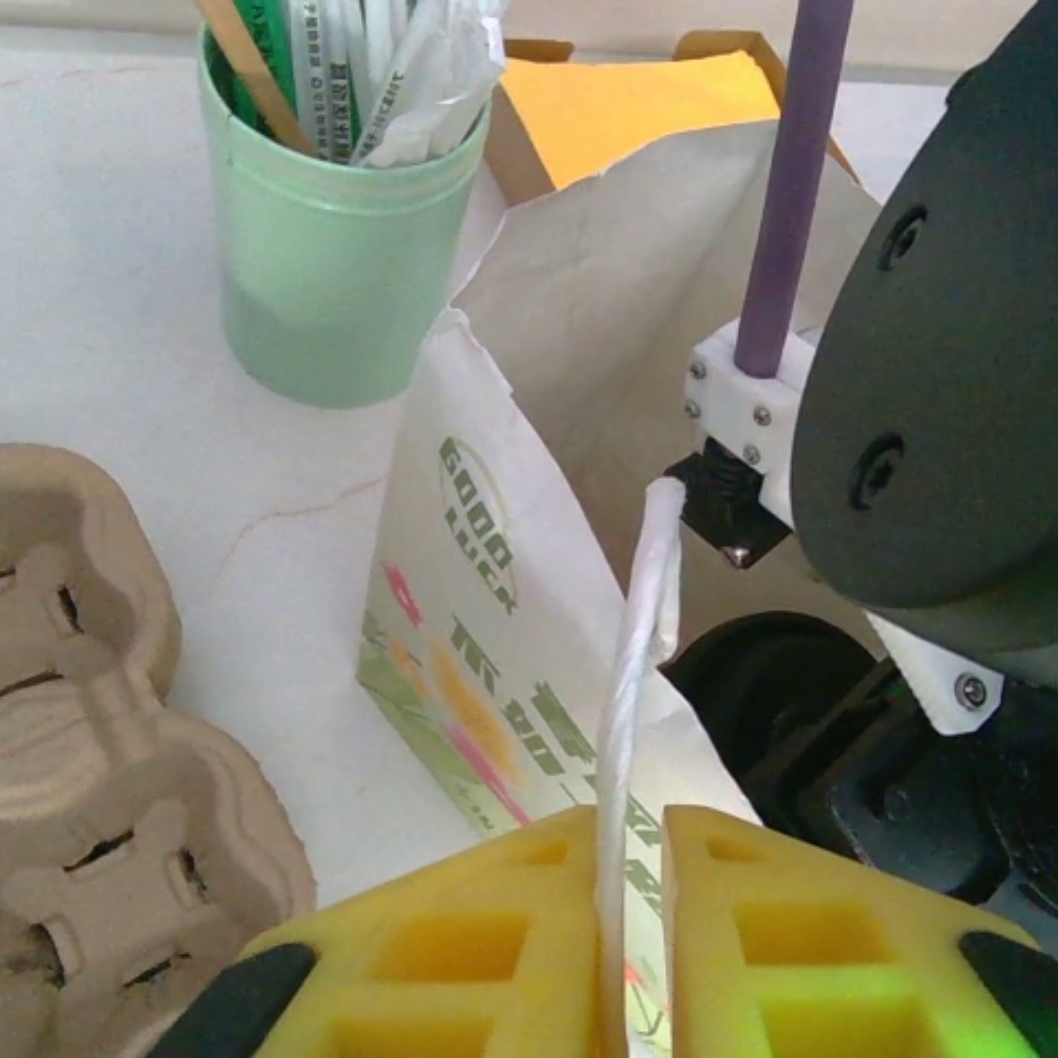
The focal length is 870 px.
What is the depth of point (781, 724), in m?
0.230
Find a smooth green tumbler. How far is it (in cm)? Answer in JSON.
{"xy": [336, 252], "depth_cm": 33.1}
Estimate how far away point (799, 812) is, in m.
0.143
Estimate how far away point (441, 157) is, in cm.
31.1
